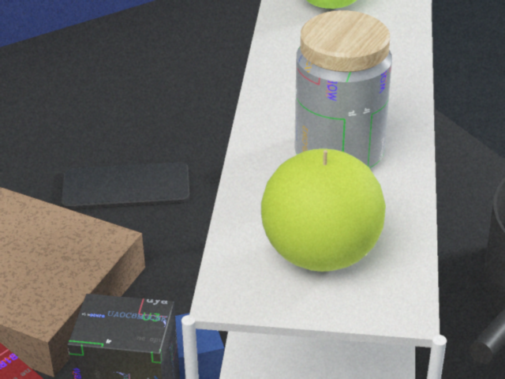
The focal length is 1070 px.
Tell me if the jar at (343, 85) is beyond 37 inches from the camera.
no
ok so the spot at pixel (149, 189) and the spot at pixel (368, 320), which one is further away from the camera in this shot
the spot at pixel (149, 189)
What's the distance from my viewpoint to the spot at pixel (271, 24), in inches?
38.3 inches
If you measured straight from the spot at pixel (494, 279) to the jar at (343, 85) with a ruler, what would you get, in inches?
19.6 inches
Is the separation between the spot at pixel (438, 76) and the camera under 90 inches?
no
Tell me the distance from the camera to the spot at pixel (494, 279). Use inches.
45.7 inches
In terms of distance from the camera, does the spot at pixel (50, 118) exceed the spot at pixel (293, 29)?
yes
distance from the spot at pixel (368, 320) to the spot at pixel (293, 29), in inches?
14.4 inches
